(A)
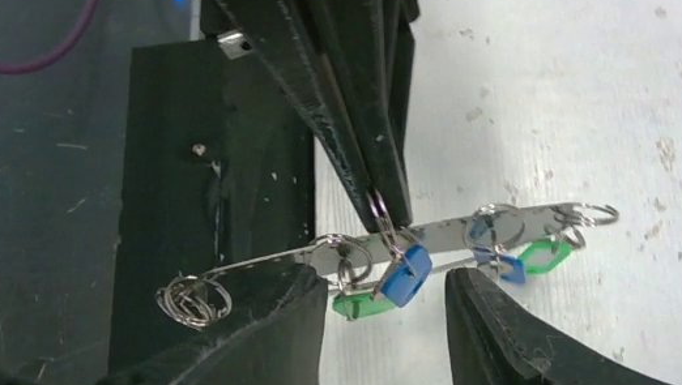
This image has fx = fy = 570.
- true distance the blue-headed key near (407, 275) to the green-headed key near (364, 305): 20 mm
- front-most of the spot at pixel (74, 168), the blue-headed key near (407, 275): the blue-headed key near (407, 275)
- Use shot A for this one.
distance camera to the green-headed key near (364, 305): 195 mm
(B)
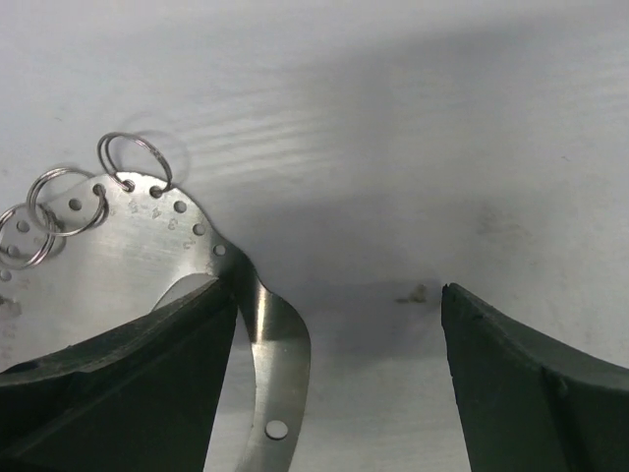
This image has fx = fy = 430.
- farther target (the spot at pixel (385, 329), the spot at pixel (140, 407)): the spot at pixel (385, 329)
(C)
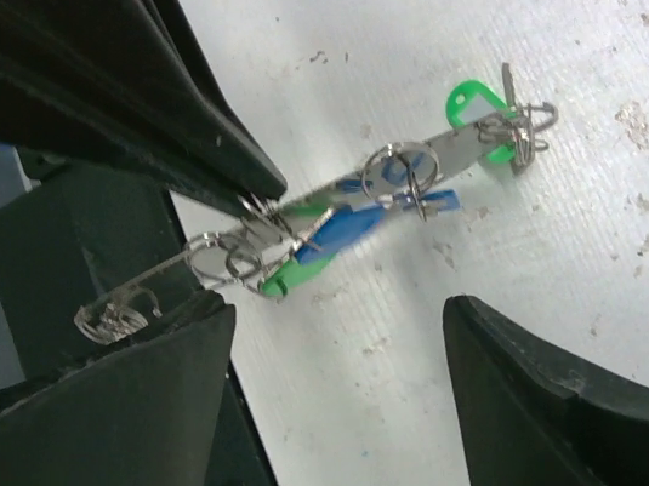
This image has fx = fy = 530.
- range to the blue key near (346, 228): 161 mm
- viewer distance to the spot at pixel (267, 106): 281 mm
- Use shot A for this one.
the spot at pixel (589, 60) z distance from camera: 366 mm
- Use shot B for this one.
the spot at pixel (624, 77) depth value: 125 mm
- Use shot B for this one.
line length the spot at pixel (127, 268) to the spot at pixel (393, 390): 105 mm
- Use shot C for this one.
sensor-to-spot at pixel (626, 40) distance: 224 mm
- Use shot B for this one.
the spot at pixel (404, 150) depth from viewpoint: 136 mm
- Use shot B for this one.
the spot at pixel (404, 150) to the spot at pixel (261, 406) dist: 108 mm
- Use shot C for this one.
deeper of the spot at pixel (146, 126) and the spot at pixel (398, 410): the spot at pixel (398, 410)
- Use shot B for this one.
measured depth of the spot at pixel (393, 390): 157 mm
